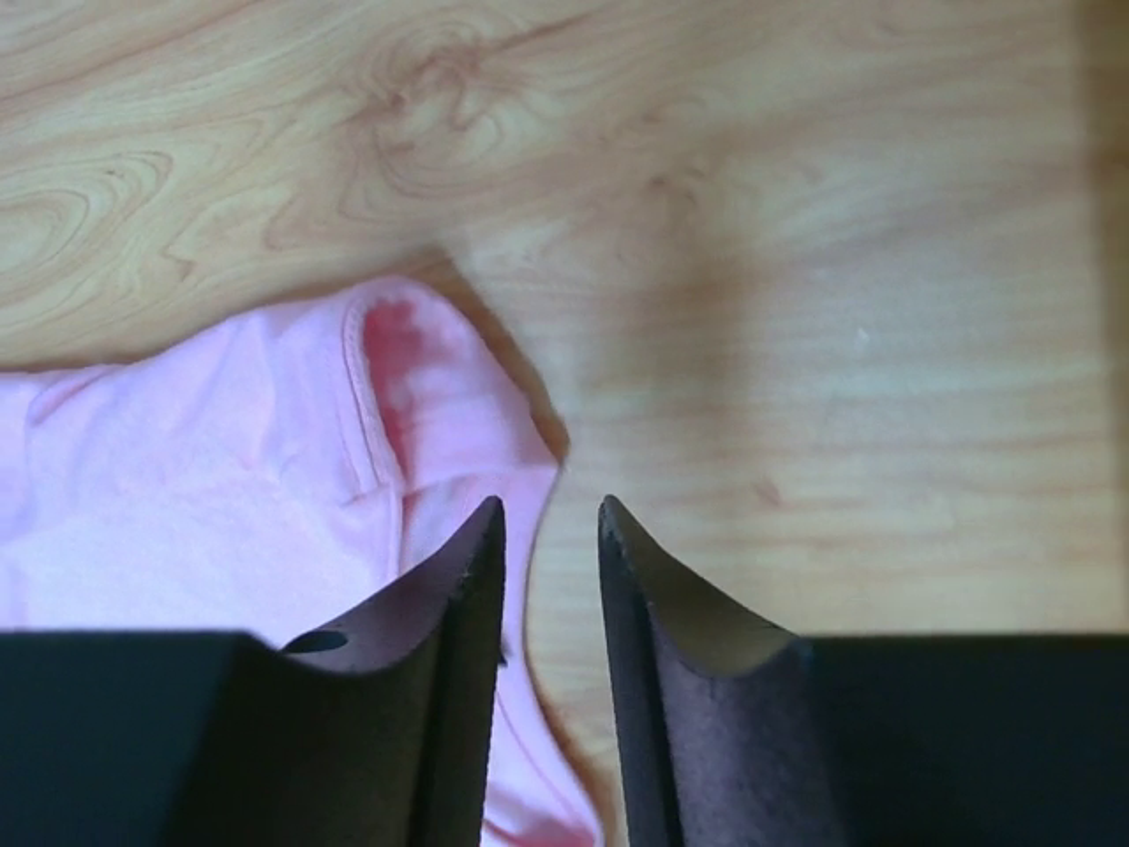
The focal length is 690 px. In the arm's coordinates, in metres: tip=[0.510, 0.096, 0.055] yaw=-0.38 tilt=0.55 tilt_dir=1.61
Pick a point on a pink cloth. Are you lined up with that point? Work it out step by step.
Pink cloth: pixel (249, 477)
Going straight down, the gripper lands at: (584, 452)
Error right in the image ≈ -0.100 m
Error up in the image ≈ -0.015 m
Image right, in the arm's axes = (cos(yaw), sin(yaw)) = (cos(-0.38), sin(-0.38)) = (0.929, -0.371)
Image up, in the arm's axes = (-sin(yaw), cos(yaw)) = (0.371, 0.929)
Move = error right × image right + error up × image up = -0.100 × (0.929, -0.371) + (-0.015) × (0.371, 0.929) = (-0.098, 0.023) m
New position = tip + move = (0.510, 0.096) + (-0.098, 0.023) = (0.412, 0.119) m
Distance to move = √((-0.098)² + 0.023²) = 0.101 m
Lined up (within 0.02 m)? 0.101 ≥ 0.02, so no
